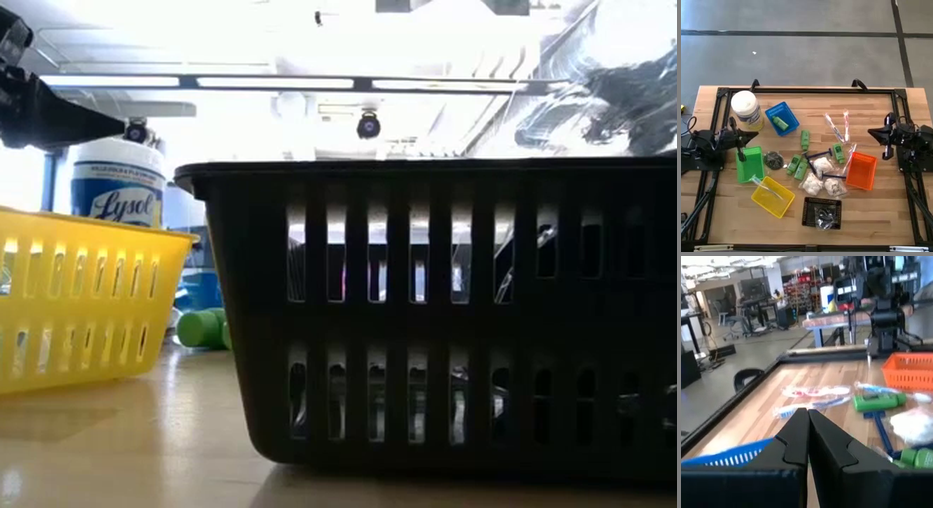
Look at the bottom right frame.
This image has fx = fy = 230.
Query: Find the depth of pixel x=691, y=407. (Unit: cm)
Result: The camera is 270.1 cm from pixel x=691, y=407.
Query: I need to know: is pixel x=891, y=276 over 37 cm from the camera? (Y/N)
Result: Y
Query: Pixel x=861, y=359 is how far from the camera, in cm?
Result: Pixel x=861, y=359 sits about 77.1 cm away.
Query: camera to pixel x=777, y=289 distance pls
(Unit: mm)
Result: Close to 5240 mm.
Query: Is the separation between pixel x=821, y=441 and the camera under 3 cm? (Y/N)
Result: N
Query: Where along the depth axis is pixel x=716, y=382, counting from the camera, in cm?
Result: Close to 341.1 cm.
